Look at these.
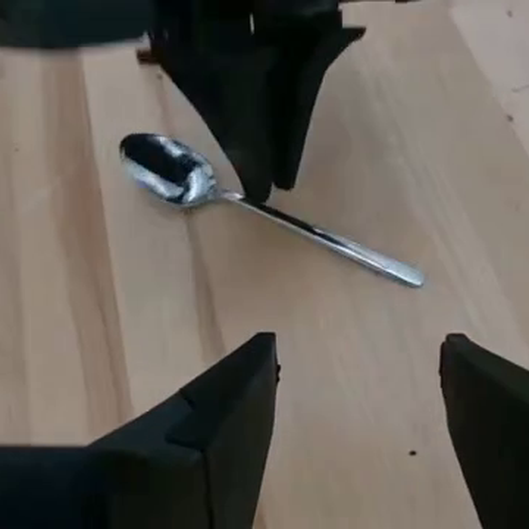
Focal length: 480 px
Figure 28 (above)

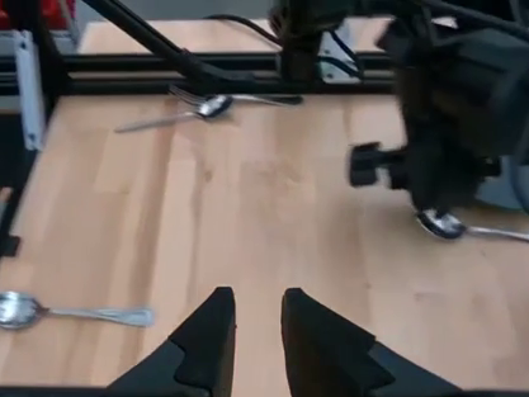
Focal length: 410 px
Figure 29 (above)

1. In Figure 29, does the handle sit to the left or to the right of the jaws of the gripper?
Left.
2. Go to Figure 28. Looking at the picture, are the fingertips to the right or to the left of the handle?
Left.
